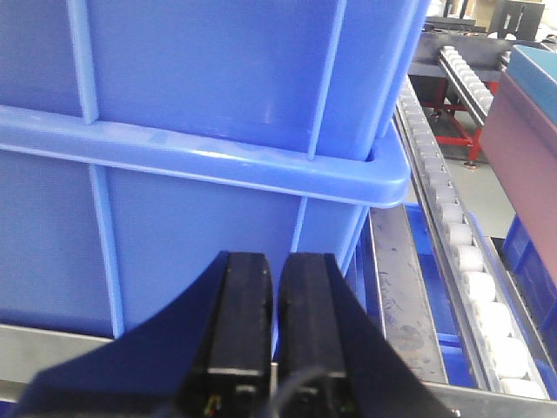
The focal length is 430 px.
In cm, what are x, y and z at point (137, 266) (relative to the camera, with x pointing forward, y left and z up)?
(26.5, 8.0, -4.7)

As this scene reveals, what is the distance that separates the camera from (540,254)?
17.88 inches

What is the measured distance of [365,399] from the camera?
0.062m

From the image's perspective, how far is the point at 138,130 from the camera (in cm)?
21.0

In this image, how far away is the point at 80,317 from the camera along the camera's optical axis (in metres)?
0.293

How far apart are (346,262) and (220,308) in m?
0.175

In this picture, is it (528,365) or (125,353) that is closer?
(125,353)

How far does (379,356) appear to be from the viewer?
0.243 ft

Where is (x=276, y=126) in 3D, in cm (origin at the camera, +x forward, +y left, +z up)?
(20.9, -0.4, 3.0)

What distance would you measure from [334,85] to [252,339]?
0.469ft

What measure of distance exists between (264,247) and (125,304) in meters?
0.105

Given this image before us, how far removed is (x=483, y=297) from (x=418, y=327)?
0.349ft

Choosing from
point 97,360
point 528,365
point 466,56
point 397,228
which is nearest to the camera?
point 97,360

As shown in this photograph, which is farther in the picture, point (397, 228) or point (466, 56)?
point (466, 56)

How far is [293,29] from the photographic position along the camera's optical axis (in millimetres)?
186

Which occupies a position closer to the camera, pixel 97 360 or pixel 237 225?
pixel 97 360

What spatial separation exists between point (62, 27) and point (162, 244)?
123 mm

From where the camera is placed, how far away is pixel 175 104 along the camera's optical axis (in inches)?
8.13

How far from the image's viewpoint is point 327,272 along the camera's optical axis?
105 millimetres

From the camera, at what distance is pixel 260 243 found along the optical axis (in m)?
0.246

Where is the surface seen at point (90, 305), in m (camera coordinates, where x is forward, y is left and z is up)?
(0.286, 0.117, -0.076)

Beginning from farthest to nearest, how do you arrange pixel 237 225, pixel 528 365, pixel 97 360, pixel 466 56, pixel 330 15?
pixel 466 56 > pixel 528 365 > pixel 237 225 > pixel 330 15 > pixel 97 360

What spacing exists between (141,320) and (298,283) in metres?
0.225
